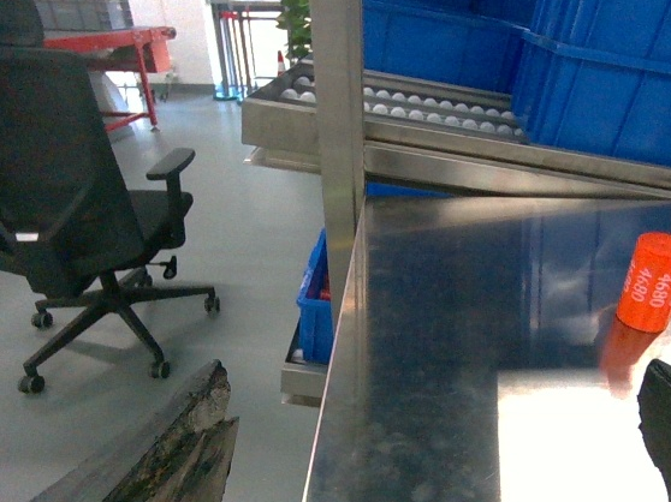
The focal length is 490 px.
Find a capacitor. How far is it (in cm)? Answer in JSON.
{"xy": [655, 280], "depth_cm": 43.1}
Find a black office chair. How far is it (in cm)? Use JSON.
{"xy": [84, 213], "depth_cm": 130.5}
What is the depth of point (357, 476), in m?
0.314
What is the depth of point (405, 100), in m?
1.096
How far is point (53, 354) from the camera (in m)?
1.519
